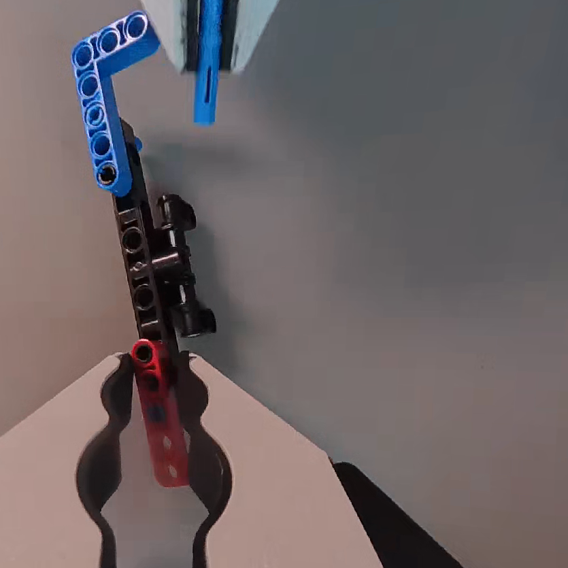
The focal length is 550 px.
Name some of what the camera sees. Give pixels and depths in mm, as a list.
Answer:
- red beam (164, 426): 134 mm
- black beam (141, 267): 149 mm
- blue L-shaped beam (101, 98): 151 mm

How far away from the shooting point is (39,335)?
0.16 m

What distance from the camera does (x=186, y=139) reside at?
0.18m

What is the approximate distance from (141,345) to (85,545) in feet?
0.23

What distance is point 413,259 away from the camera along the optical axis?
0.20m

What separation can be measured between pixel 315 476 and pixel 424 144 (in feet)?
0.47

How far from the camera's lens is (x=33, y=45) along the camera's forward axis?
0.18 metres

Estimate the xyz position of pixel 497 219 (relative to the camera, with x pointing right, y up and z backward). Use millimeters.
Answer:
(67, 17, -212)

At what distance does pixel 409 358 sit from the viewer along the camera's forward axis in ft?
0.63

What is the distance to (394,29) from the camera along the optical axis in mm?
216

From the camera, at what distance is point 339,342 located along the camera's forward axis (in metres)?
0.18

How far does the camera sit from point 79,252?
16.6 cm

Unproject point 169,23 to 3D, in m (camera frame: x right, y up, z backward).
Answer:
(-0.025, 0.050, -0.122)
